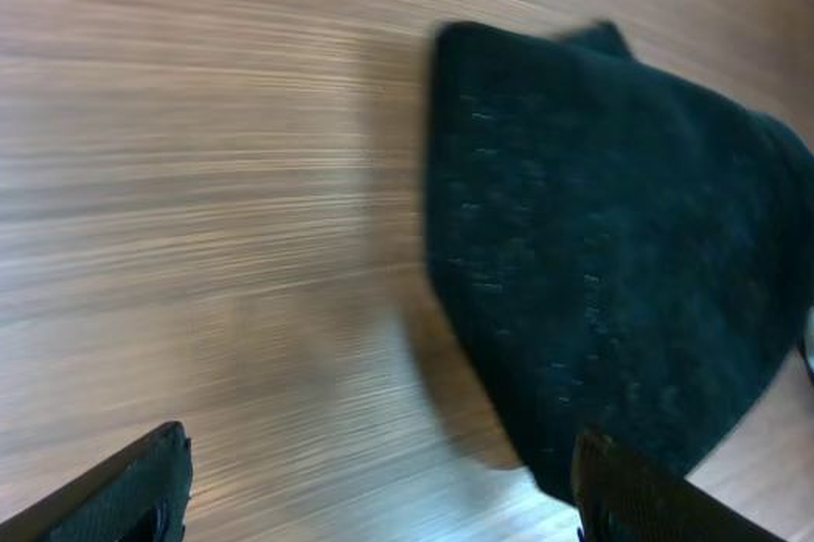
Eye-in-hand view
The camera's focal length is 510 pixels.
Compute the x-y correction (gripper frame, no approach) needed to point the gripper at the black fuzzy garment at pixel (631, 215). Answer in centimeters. right 16 cm, down 4 cm
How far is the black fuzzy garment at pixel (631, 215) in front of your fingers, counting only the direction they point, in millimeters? about 236 mm
